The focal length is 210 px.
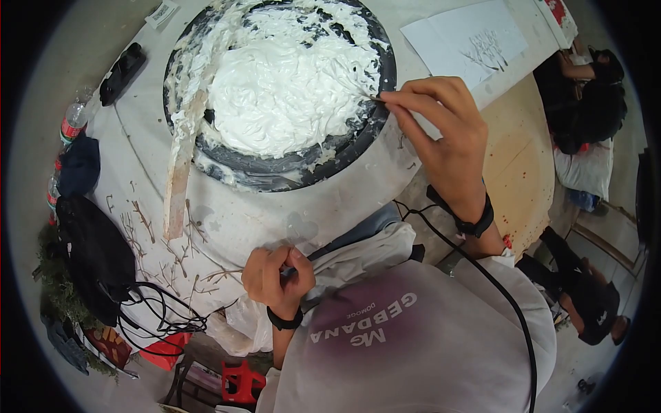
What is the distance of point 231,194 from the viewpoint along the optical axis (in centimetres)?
25.6

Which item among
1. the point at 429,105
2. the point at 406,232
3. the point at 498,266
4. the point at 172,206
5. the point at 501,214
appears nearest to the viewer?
the point at 429,105

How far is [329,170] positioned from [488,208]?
7.87 inches

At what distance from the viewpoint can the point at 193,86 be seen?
155 millimetres

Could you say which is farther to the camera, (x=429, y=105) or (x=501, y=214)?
(x=501, y=214)

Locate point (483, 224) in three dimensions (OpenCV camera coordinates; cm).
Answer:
(18.7, 2.8, 20.9)

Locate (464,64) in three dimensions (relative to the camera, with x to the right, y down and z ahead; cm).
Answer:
(23.0, -23.7, 24.9)

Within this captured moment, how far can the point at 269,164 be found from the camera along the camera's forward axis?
8.49 inches

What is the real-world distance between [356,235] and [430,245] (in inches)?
41.90

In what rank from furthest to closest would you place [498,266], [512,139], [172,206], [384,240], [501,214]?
[501,214]
[512,139]
[384,240]
[498,266]
[172,206]

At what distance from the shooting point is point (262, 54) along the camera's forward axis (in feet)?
0.567

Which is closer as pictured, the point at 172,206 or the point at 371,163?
the point at 172,206

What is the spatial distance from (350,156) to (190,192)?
0.221 metres

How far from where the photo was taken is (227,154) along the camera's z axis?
20.6cm

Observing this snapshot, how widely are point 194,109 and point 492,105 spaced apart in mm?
780

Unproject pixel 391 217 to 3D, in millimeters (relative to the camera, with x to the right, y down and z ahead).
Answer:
(128, 32, 428)

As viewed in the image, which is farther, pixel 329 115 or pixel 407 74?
pixel 407 74

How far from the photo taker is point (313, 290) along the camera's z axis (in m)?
0.393

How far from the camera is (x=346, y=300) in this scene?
12.46 inches

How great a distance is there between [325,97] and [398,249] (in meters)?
0.312

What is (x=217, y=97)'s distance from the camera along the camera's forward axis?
184mm

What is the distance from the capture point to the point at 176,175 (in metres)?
0.176

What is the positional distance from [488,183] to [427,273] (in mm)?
495
